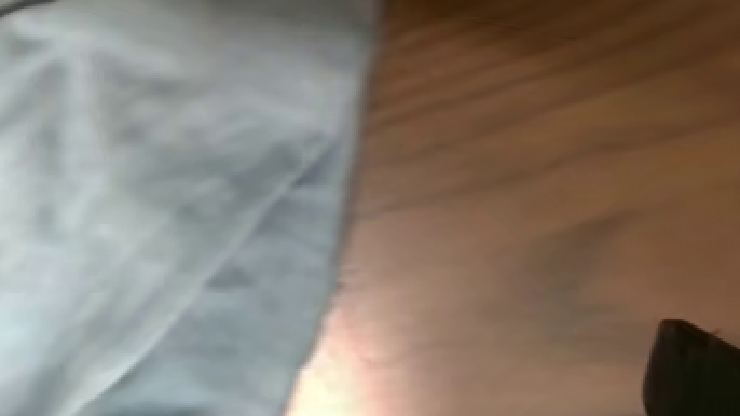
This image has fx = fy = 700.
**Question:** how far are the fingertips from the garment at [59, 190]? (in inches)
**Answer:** ~4.9 inches

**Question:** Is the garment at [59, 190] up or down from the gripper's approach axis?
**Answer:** down

